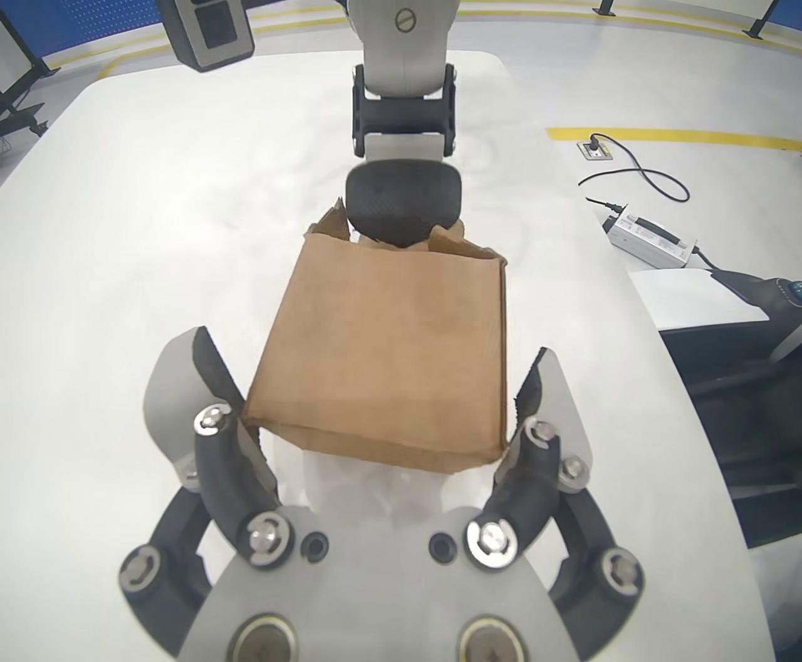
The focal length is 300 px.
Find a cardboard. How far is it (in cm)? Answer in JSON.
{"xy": [383, 362], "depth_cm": 10.1}
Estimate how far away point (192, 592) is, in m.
0.061
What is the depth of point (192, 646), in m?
0.045
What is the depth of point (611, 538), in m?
0.067
